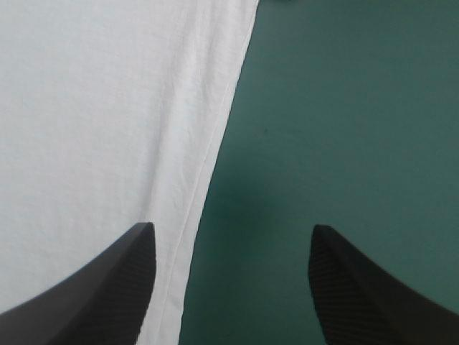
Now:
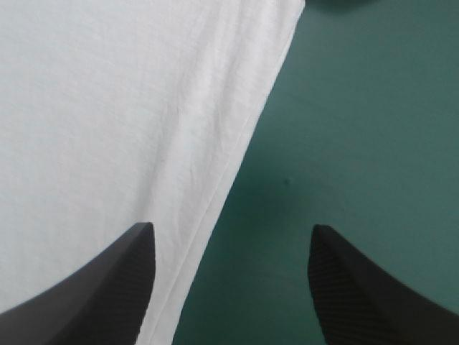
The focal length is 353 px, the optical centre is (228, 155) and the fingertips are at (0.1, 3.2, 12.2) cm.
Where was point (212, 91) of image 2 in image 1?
[197, 67]
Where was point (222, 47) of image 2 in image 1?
[202, 33]
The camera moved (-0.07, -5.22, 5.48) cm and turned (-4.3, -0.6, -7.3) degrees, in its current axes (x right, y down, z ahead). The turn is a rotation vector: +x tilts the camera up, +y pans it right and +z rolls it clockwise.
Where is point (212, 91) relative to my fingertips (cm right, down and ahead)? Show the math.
Same point in image 1: (197, 67)
Lens distortion: small
Without the rotation = (197, 67) rotated by (4.3, 0.6, 7.3) degrees = (213, 35)
Disparity in y = 35 − 91 = -56 px
Pixels from centre = 35 − 155 = -120 px
Depth = (focal length × move down − pixels from centre × move ahead) / disparity = (353 × (-5.22) − (-120) × 5.48) / (-56) = (-1842.66 − (-657.6)) / (-56) = -1185.06 / (-56) = 21.2 cm
Right of the camera = (x − centre x) × depth / focal length = (212 − 228) × 21.2 / 353 = -1.0 cm
Down from the camera = (y − centre y) × depth / focal length = (91 − 155) × 21.2 / 353 = -3.8 cm
Offset = (right, down, depth) − fingertips = (-1.0, -3.8, 21.2) − (0.1, 3.2, 12.2) = (-1.1, -7.0, 9.0) cm
If I closed now, would that point be between the fingertips? no
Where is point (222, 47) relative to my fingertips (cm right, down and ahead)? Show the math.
Same point in image 1: (202, 33)
Lens distortion: small
Without the rotation = (202, 33) rotated by (4.3, 0.6, 7.3) degrees = (223, 0)
Disparity in y = 0 − 47 = -47 px
Pixels from centre = 0 − 155 = -155 px
Depth = (focal length × move down − pixels from centre × move ahead) / disparity = (353 × (-5.22) − (-155) × 5.48) / (-47) = (-1842.66 − (-849.4)) / (-47) = -993.26 / (-47) = 21.1 cm
Right of the camera = (x − centre x) × depth / focal length = (222 − 228) × 21.1 / 353 = -0.4 cm
Down from the camera = (y − centre y) × depth / focal length = (47 − 155) × 21.1 / 353 = -6.5 cm
Offset = (right, down, depth) − fingertips = (-0.4, -6.5, 21.1) − (0.1, 3.2, 12.2) = (-0.5, -9.7, 8.9) cm
If I closed now, would that point be between the fingertips? no
